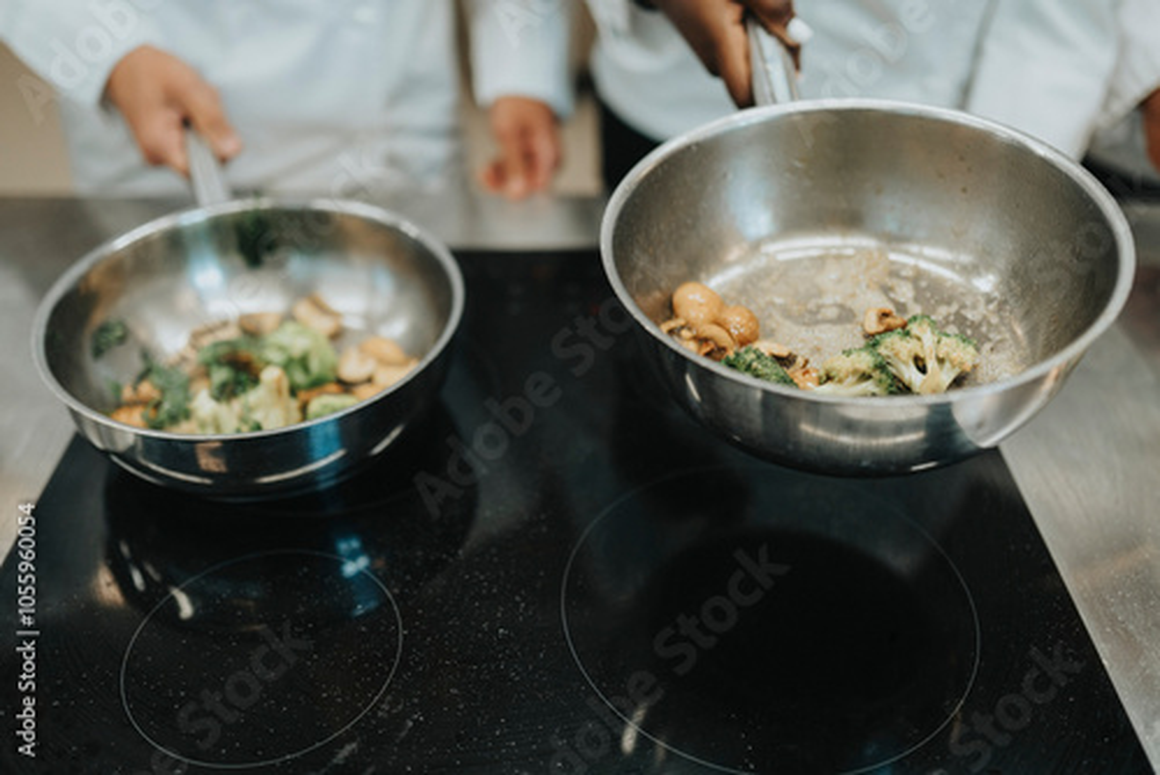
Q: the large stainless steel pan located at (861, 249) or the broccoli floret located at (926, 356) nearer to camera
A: The broccoli floret
